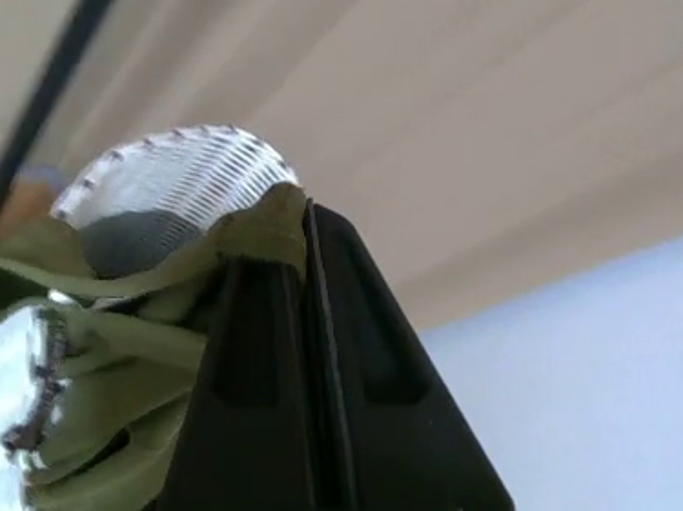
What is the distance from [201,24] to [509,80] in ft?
1.158

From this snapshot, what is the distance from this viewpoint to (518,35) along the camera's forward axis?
2.116 ft

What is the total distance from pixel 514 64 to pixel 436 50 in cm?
8.5

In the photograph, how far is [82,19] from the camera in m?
0.393

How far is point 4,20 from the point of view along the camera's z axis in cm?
67.2

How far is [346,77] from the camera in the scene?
0.705m

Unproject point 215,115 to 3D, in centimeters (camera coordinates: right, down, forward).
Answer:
(-16.6, -18.5, 76.3)

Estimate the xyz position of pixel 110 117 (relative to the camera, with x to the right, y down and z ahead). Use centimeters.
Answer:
(-32.4, -19.5, 79.1)

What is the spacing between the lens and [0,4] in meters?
0.657

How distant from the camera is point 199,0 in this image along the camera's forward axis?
64.6 cm

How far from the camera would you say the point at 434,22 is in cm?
64.5

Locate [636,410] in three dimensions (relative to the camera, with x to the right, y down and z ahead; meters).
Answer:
(0.349, 0.186, 0.765)

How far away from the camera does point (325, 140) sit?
779 mm

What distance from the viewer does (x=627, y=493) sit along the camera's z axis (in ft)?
2.502

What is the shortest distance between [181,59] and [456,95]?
1.087ft

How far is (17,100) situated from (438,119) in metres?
0.565
